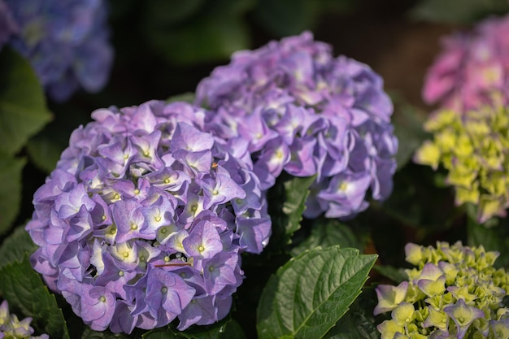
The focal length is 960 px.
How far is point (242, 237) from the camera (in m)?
0.641
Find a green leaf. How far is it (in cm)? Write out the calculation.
Pixel: (287, 207)
Edge pixels: (276, 251), (294, 176)
Apparent size = sqrt((294 - 276)**2 + (251 - 176)**2) = 77 px
Actual size ~ 5.6 cm
Distance = focal length * actual size / apparent size = 960 * 5.6 / 77 = 69.8 cm
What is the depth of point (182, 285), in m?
0.606
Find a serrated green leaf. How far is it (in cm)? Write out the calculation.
Pixel: (327, 236)
Edge pixels: (292, 249), (352, 232)
Apparent size = sqrt((352 - 292)**2 + (249 - 232)**2) = 62 px
Actual size ~ 4.7 cm
Distance = focal length * actual size / apparent size = 960 * 4.7 / 62 = 72.8 cm
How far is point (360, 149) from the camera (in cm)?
71.3
